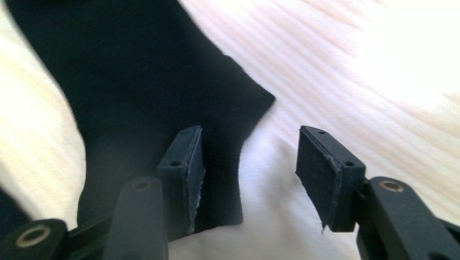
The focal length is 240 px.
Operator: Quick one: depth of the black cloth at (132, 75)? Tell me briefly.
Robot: Looking through the camera, the black cloth at (132, 75) is about 125 millimeters away.
